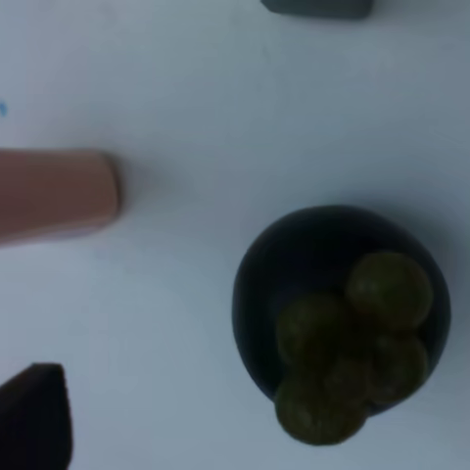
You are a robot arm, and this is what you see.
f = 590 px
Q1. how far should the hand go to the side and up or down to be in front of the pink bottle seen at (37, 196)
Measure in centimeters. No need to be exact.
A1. Left: 7 centimetres, then up: 2 centimetres

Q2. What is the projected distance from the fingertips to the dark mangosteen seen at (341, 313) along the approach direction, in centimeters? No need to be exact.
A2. About 3 centimetres

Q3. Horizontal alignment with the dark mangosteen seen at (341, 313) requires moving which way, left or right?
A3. Right

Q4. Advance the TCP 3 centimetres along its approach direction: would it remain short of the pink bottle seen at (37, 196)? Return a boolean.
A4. True

